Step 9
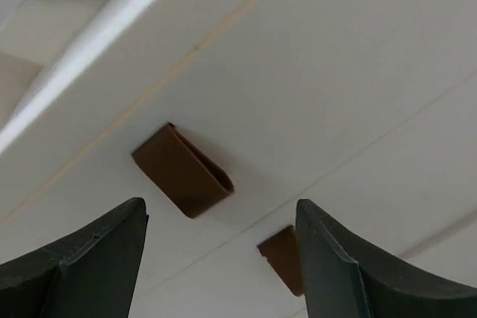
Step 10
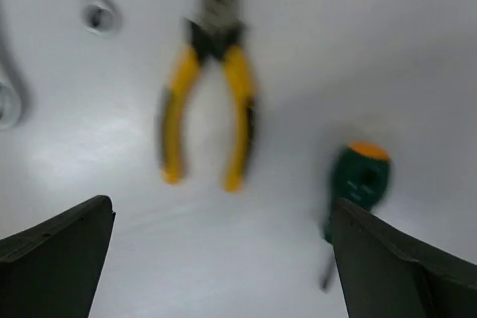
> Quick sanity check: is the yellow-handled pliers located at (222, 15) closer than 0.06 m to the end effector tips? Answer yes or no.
No
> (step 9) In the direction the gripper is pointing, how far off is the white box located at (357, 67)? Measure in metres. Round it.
0.03 m
